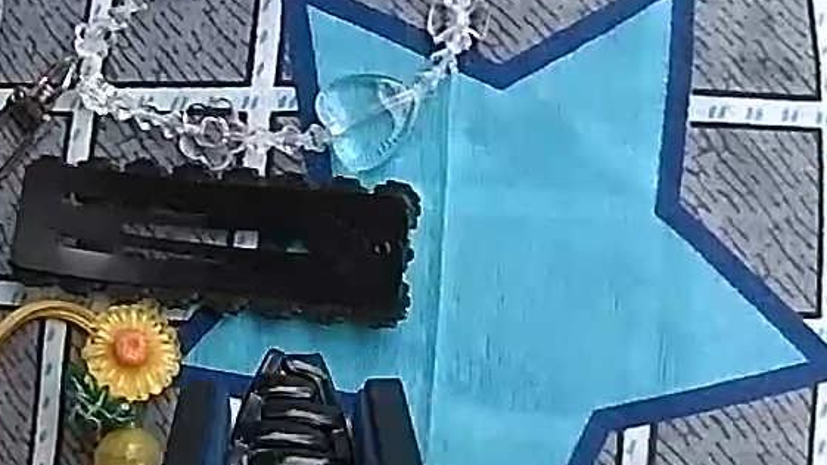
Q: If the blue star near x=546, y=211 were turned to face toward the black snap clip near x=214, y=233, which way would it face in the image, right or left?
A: left
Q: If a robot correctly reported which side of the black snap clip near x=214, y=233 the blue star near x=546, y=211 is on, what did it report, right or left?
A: right
